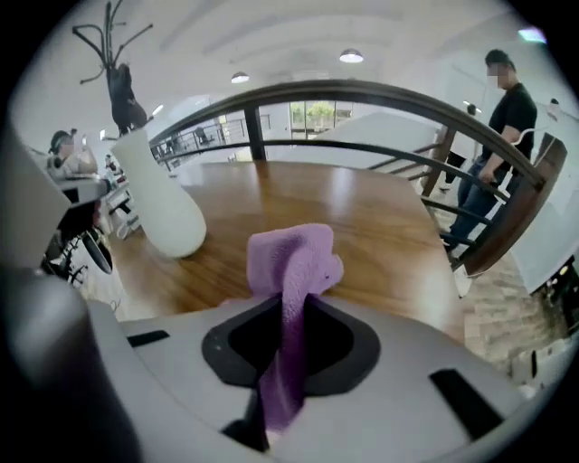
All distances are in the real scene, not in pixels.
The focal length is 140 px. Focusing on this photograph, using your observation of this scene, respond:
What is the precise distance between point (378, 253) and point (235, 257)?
0.733 ft

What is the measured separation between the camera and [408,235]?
20.7cm

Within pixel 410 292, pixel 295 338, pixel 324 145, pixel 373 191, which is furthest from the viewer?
pixel 324 145

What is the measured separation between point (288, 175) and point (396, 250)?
1.129 feet

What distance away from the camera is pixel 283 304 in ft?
0.293

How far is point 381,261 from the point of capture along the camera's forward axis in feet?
0.586

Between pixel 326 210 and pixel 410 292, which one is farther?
pixel 326 210

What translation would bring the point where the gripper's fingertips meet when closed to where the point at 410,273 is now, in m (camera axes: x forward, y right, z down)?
(0.052, 0.179, 0.015)

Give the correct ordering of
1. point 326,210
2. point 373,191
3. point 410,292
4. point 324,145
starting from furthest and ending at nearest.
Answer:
point 324,145
point 373,191
point 326,210
point 410,292

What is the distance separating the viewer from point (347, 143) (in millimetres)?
473

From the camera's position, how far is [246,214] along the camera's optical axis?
27.8 cm

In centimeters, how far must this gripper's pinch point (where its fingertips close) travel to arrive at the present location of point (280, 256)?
3.0

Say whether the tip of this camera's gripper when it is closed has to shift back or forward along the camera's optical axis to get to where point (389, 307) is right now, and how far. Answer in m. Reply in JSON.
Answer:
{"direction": "forward", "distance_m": 0.027}

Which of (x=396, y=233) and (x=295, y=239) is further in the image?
(x=396, y=233)

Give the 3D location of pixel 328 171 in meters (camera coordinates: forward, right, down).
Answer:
(0.412, 0.115, -0.180)

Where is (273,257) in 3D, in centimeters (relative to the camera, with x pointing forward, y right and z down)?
(11.5, -1.7, 2.6)

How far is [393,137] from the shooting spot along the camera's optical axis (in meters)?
1.299

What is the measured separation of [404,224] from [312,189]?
22.2cm

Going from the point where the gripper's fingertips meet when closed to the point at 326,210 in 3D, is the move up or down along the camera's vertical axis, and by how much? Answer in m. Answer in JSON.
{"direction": "up", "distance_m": 0.088}

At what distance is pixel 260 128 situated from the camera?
54.1cm

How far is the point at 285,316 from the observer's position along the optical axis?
8.7cm

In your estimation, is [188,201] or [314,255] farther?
[188,201]

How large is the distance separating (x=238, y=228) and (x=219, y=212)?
0.085m

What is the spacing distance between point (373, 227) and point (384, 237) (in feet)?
0.093

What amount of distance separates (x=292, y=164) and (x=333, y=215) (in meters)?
0.319

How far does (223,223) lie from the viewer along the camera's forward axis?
264 millimetres

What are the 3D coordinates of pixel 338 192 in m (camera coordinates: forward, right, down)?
(0.318, 0.112, -0.086)
